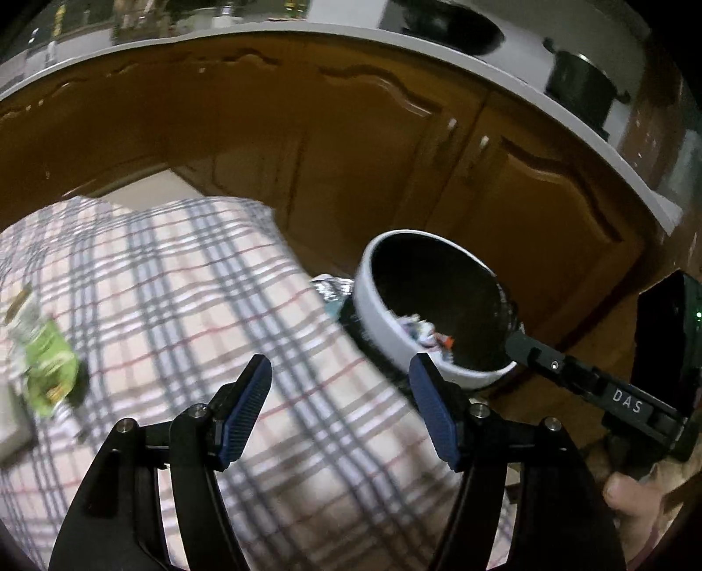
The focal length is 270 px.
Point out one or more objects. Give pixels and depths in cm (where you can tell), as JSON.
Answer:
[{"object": "green wrapper", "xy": [51, 369]}, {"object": "white counter", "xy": [569, 118]}, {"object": "white trash bin", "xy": [382, 308], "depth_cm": 21.9}, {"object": "plaid tablecloth", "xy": [184, 281], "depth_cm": 22.0}, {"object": "dark pot", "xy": [579, 88]}]

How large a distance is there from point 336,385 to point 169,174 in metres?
1.506

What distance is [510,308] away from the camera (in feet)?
0.934

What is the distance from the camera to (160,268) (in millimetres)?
220

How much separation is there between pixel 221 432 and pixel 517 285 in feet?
2.062

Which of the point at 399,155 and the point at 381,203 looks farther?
the point at 381,203

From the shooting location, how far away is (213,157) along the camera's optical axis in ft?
2.976

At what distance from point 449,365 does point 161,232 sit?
31.1 centimetres

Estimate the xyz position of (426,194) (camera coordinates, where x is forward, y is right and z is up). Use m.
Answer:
(0.544, 0.191, 0.207)

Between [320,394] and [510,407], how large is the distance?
30.50 inches

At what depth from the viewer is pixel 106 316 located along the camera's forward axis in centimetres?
17.3

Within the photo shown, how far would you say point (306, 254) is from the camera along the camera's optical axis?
0.884m

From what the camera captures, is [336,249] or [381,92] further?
[336,249]

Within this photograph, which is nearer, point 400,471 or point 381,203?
point 400,471

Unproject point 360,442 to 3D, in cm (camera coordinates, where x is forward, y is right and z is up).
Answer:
(17.1, 1.6, -10.8)

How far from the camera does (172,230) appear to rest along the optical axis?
0.836 feet

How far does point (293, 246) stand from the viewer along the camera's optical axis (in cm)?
90.1

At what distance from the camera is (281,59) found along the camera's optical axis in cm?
52.8
